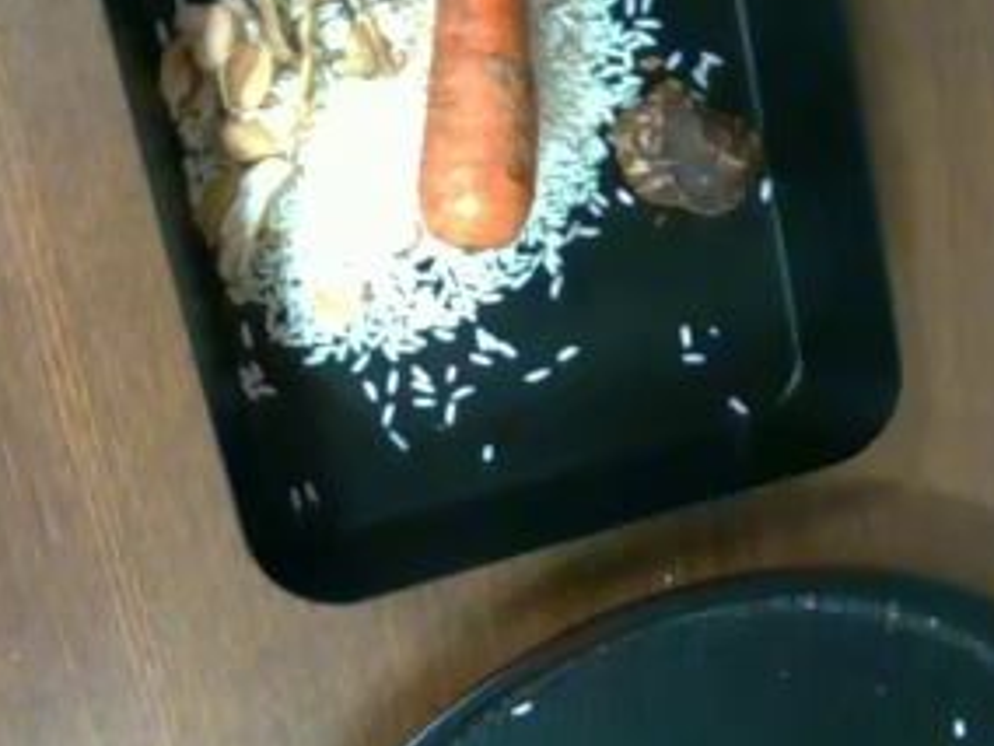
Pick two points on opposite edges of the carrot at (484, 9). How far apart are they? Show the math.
Real size ≈ 2.2 cm
Edge pixels: (439, 7), (527, 12)
Size in the image = sqrt((527 - 439)^2 + (12 - 7)^2) = 88 px
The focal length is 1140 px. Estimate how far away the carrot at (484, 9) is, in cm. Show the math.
Distance = focal length * real size / size in the image = 1140 * 2.2 / 88 = 28.5 cm
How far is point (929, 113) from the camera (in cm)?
35.4
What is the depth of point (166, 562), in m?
0.319
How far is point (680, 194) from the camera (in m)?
0.328
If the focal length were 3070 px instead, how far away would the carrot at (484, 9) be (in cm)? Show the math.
Distance = focal length * real size / size in the image = 3070 * 2.2 / 88 = 76.8 cm
